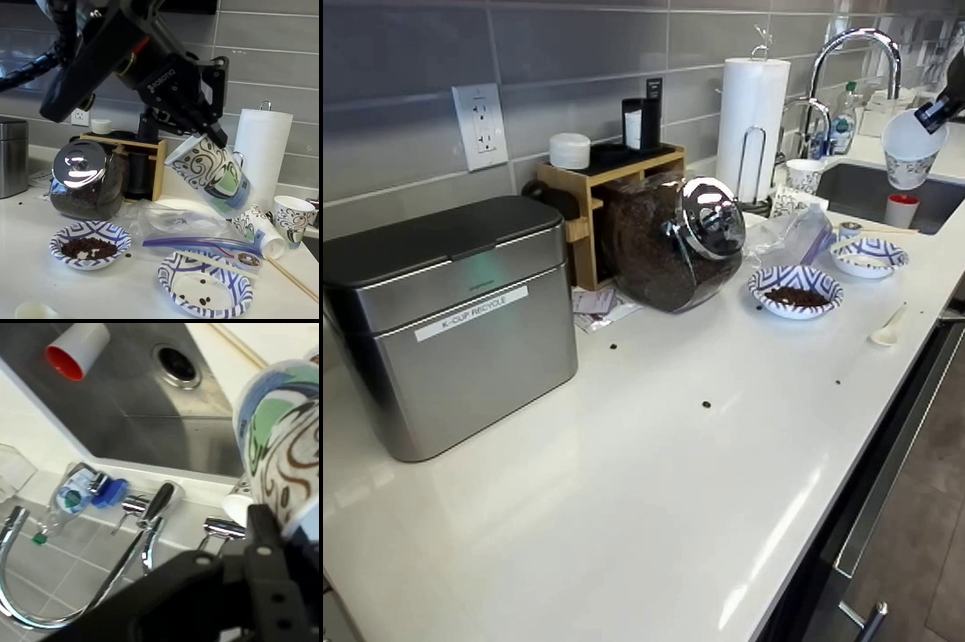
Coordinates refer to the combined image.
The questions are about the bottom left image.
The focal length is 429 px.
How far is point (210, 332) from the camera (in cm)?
48.6
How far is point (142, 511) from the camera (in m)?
0.917
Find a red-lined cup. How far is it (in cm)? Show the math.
Pixel: (87, 340)
Opposite edges: (57, 370), (104, 323)
Size in pixels = sqrt((104 - 57)^2 + (370 - 323)^2) = 66 px
Physical size ≈ 13.8 cm
Depth = focal length * physical size / size in pixels = 429 * 13.8 / 66 = 89.7 cm
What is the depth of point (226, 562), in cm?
13.0
